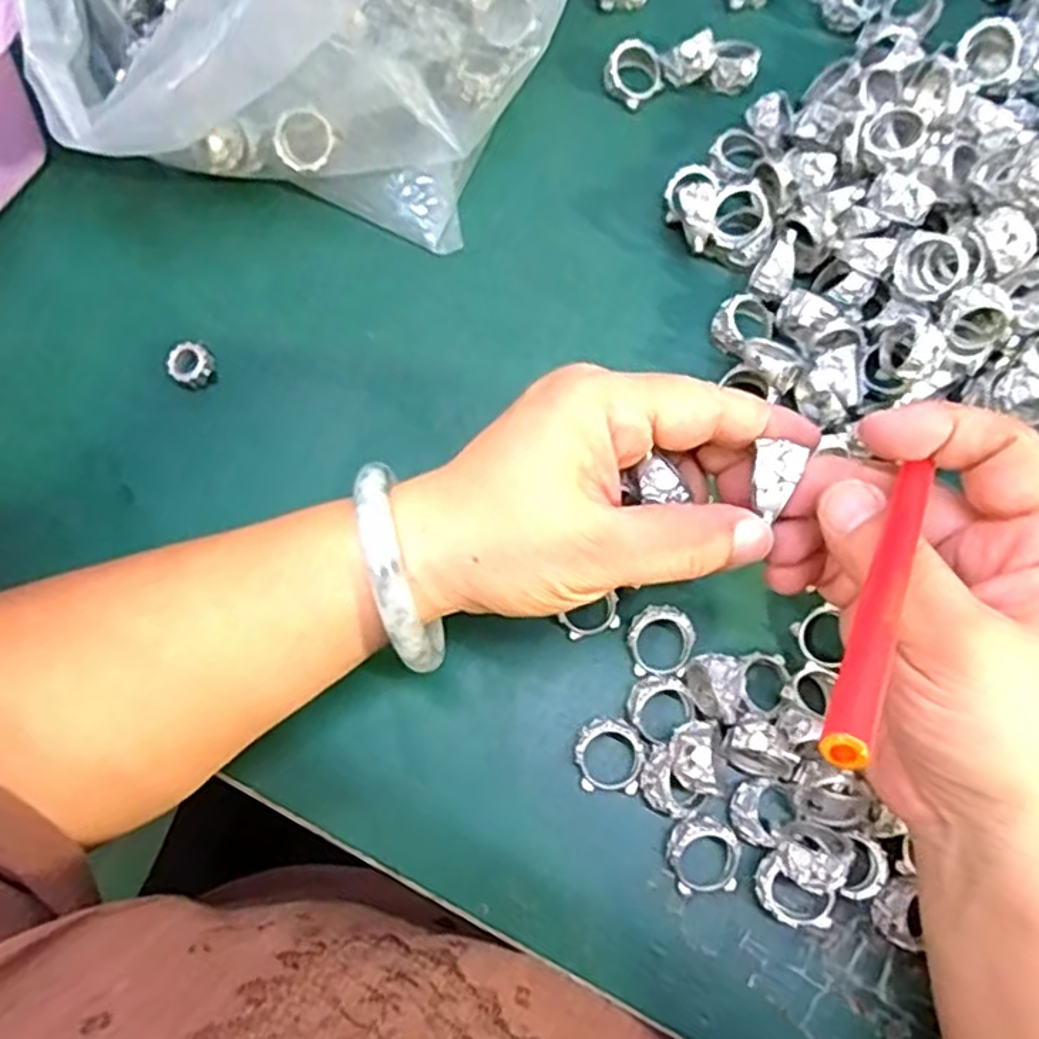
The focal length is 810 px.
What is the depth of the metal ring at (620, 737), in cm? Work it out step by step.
Edges: (608, 718), (608, 792)
Actual size: about 2.6 cm
Apparent size = 792 - 718 = 74 px
Depth = focal length * actual size / apparent size = 810 * 2.6 / 74 = 28.5 cm
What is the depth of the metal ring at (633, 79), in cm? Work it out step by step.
Edges: (634, 38), (634, 111)
Actual size: about 3.3 cm
Apparent size = 111 - 38 = 73 px
Depth = focal length * actual size / apparent size = 810 * 3.3 / 73 = 36.6 cm
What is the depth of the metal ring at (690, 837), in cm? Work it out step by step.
Edges: (705, 815), (704, 893)
Actual size: about 2.7 cm
Apparent size = sqrt((705 - 704)^2 + (893 - 815)^2) = 78 px
Depth = focal length * actual size / apparent size = 810 * 2.7 / 78 = 28.0 cm
